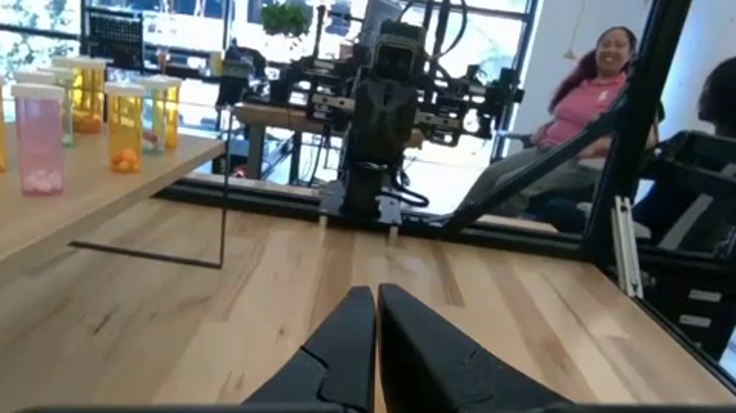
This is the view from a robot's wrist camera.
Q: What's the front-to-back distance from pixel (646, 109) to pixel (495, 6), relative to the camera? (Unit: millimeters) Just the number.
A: 3621
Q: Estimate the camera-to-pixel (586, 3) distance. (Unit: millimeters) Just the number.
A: 4282
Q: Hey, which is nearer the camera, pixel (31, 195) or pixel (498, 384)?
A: pixel (498, 384)
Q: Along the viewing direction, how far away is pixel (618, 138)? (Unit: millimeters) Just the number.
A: 748
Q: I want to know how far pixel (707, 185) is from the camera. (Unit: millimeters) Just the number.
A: 835
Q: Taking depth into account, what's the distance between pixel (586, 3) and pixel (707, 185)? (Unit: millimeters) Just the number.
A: 4014
